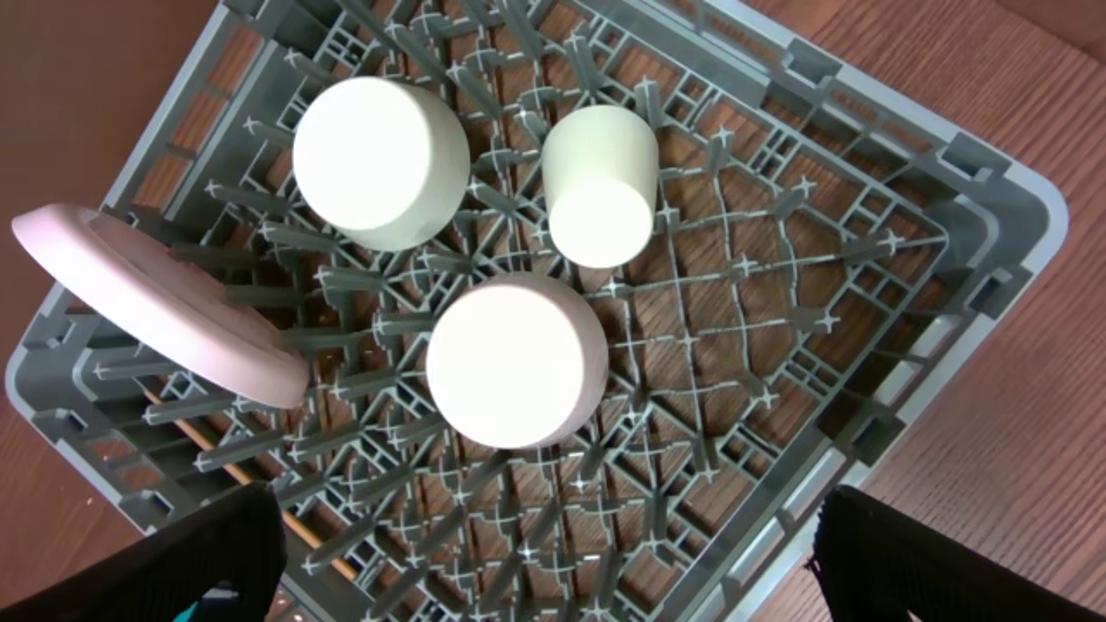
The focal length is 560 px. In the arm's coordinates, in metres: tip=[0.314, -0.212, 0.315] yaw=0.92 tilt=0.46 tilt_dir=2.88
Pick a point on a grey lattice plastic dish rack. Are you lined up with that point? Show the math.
Grey lattice plastic dish rack: at (512, 534)
Going straight down, the gripper lands at: (631, 357)
Error right in the image ≈ -0.086 m
Error up in the image ≈ -0.132 m
Image right, in the arm's axes = (cos(yaw), sin(yaw)) = (cos(0.92), sin(0.92)) = (0.606, 0.796)
Image up, in the arm's axes = (-sin(yaw), cos(yaw)) = (-0.796, 0.606)
Move = error right * image right + error up * image up = -0.086 * (0.606, 0.796) + (-0.132) * (-0.796, 0.606) = (0.053, -0.148) m
Target = tip + move = (0.314, -0.212) + (0.053, -0.148) = (0.367, -0.360) m
Length of the move = sqrt(0.053^2 + (-0.148)^2) = 0.157 m
Lined up (within 0.02 m)? 0.157 >= 0.02, so no
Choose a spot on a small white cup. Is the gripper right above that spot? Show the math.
Small white cup: at (382, 144)
Going straight down, the gripper lands at: (631, 357)
Error right in the image ≈ -0.153 m
Error up in the image ≈ 0.138 m
Image right, in the arm's axes = (cos(yaw), sin(yaw)) = (cos(0.92), sin(0.92)) = (0.606, 0.796)
Image up, in the arm's axes = (-sin(yaw), cos(yaw)) = (-0.796, 0.606)
Move = error right * image right + error up * image up = -0.153 * (0.606, 0.796) + 0.138 * (-0.796, 0.606) = (-0.203, -0.038) m
Target = tip + move = (0.314, -0.212) + (-0.203, -0.038) = (0.111, -0.250) m
Length of the move = sqrt((-0.203)^2 + (-0.038)^2) = 0.207 m
Lined up (within 0.02 m)? 0.207 >= 0.02, so no
